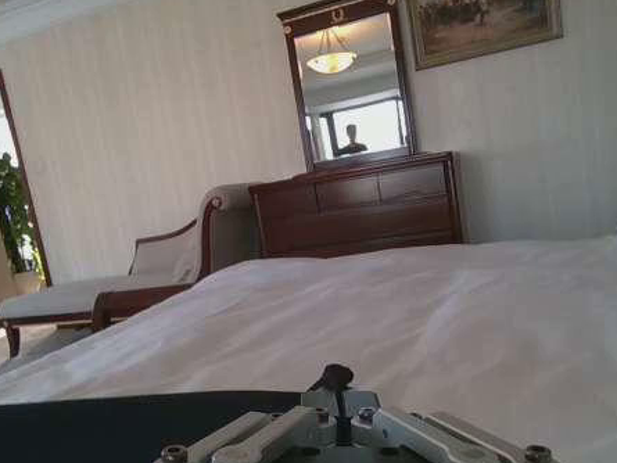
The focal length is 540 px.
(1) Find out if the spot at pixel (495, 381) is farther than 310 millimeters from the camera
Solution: yes
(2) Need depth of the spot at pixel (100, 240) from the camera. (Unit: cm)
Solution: ~419.7 centimeters
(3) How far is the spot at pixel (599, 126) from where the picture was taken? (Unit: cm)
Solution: ~300.0 centimeters
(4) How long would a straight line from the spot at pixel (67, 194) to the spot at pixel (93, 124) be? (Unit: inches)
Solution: ~23.9 inches
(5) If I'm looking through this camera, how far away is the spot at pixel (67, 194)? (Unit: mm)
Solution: ~4244 millimeters
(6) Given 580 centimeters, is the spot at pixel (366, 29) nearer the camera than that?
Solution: yes
